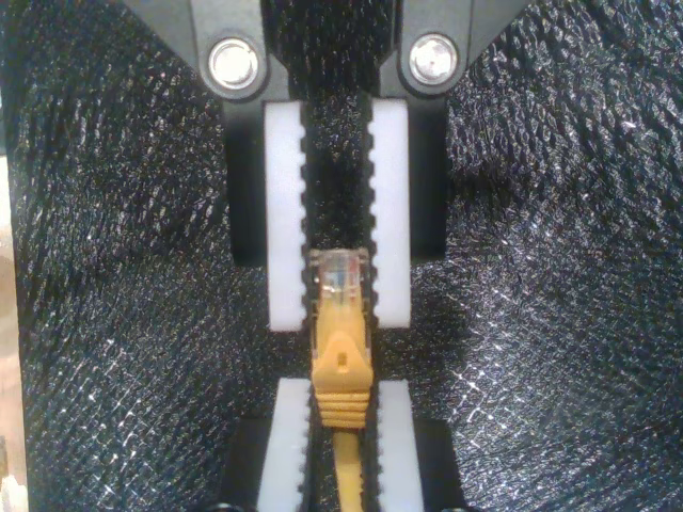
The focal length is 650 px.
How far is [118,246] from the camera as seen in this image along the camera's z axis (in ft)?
1.355

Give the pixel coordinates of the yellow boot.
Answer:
(343, 363)

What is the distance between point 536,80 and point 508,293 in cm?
13.1

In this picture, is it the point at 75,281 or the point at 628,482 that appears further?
the point at 75,281

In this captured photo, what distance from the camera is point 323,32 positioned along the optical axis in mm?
412

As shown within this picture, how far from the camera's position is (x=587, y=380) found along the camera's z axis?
380 millimetres

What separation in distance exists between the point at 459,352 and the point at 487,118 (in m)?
0.143

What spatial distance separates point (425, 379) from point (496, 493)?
75 mm

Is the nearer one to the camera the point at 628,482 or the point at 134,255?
the point at 628,482

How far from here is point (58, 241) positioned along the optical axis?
0.417 m

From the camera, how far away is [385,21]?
1.341ft

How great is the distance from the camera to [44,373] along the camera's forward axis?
0.413 m

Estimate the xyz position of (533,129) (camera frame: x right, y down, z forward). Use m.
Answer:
(0.111, -0.075, 0.395)

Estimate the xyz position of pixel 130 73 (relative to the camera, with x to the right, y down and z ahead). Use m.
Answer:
(-0.139, -0.115, 0.416)

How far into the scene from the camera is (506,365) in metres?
0.385

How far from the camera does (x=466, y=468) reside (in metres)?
0.380

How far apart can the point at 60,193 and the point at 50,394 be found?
0.127 m
